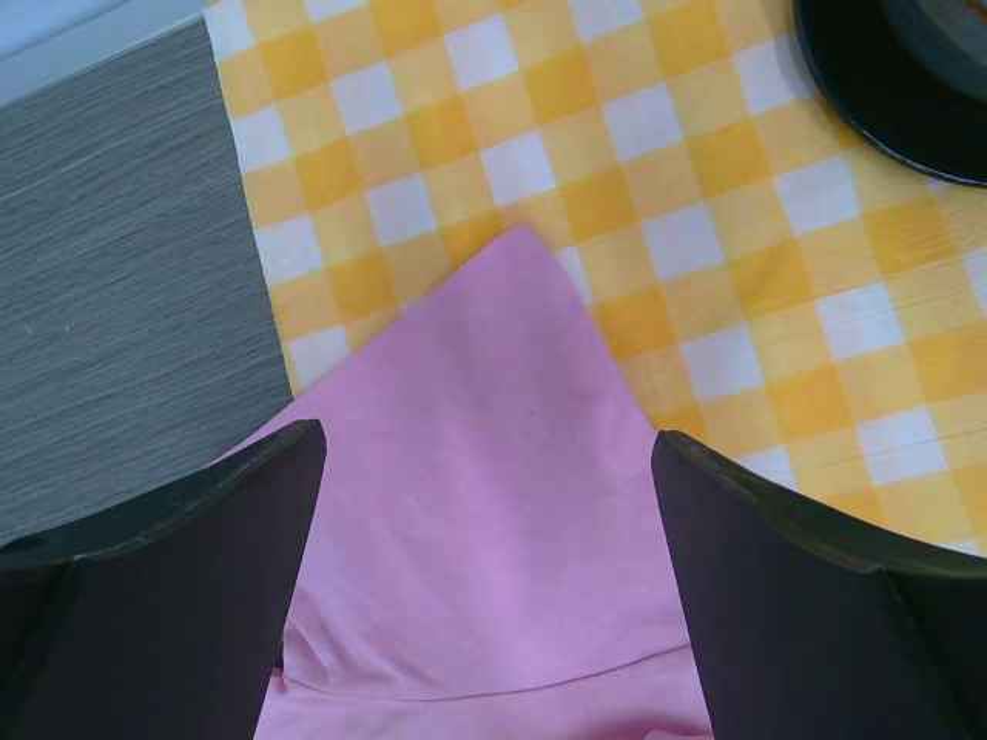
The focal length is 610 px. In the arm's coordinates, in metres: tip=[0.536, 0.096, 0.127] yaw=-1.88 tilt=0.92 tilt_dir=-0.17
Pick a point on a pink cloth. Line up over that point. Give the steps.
Pink cloth: pixel (485, 594)
Going straight down, the gripper lands at: (532, 421)
Offset right in the image ≈ -0.019 m
Offset up in the image ≈ -0.071 m
Image right, in the arm's axes = (cos(yaw), sin(yaw)) = (cos(-1.88), sin(-1.88)) = (-0.304, -0.953)
Image up, in the arm's axes = (-sin(yaw), cos(yaw)) = (0.953, -0.304)
Move = offset right × image right + offset up × image up = -0.019 × (-0.304, -0.953) + (-0.071) × (0.953, -0.304) = (-0.062, 0.040) m
Goal = tip + move = (0.536, 0.096) + (-0.062, 0.040) = (0.474, 0.136) m
Distance to move = √((-0.062)² + 0.040²) = 0.074 m
Lined up before the move (within 0.02 m)? 0.074 ≥ 0.02, so no
